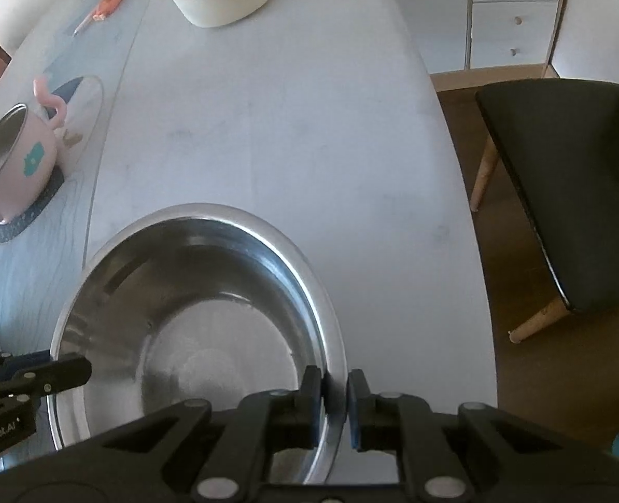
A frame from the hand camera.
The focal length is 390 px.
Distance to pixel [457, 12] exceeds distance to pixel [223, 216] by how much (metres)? 0.689 meters.
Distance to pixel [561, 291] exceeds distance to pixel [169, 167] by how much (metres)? 0.161 meters.
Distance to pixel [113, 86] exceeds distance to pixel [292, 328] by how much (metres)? 0.205 meters.
